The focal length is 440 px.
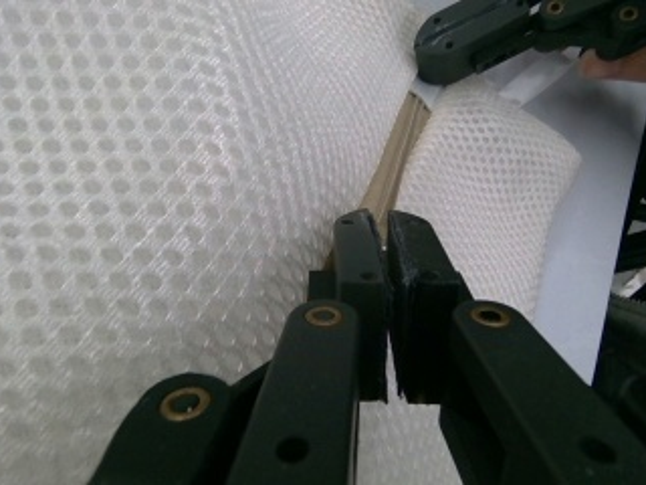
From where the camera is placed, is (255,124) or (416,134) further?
(416,134)

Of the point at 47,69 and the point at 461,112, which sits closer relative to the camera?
the point at 47,69

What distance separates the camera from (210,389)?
0.062 meters

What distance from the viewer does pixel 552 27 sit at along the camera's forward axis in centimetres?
15.2

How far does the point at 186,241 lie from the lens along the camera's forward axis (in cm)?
10.8

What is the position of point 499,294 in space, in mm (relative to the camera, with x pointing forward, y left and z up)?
(162, -66, -19)

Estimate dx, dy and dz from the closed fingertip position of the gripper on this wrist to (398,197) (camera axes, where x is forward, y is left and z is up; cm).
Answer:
(4.8, -1.5, 1.9)

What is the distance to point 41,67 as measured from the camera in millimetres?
99

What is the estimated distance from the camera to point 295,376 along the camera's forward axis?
0.061 meters

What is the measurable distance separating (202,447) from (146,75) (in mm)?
90

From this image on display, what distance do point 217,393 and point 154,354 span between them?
0.045 meters

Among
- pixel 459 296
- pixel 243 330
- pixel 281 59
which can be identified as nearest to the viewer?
pixel 459 296

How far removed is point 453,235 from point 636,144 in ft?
0.522

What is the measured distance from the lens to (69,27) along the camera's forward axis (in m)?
0.101

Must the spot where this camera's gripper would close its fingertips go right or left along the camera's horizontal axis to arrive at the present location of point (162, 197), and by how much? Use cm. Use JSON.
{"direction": "left", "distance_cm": 5.1}

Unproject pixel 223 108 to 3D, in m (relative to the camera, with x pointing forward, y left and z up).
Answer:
(0.116, 0.026, 0.035)

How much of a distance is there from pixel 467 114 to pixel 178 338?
0.135 m

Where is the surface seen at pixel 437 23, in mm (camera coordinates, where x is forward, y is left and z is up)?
(169, -45, 85)

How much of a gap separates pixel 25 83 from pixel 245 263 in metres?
0.064

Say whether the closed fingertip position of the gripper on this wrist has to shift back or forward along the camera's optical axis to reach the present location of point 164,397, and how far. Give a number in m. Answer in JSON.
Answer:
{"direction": "back", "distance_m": 0.051}

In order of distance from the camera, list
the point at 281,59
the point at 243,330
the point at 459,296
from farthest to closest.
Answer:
the point at 281,59 > the point at 243,330 > the point at 459,296

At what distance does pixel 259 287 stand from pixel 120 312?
0.109 ft

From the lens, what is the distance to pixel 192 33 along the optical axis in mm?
115

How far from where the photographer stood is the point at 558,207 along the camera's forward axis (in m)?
0.184

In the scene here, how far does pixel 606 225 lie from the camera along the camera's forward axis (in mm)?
208

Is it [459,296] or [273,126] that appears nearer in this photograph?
[459,296]

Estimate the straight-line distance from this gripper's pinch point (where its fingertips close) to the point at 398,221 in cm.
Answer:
1.0
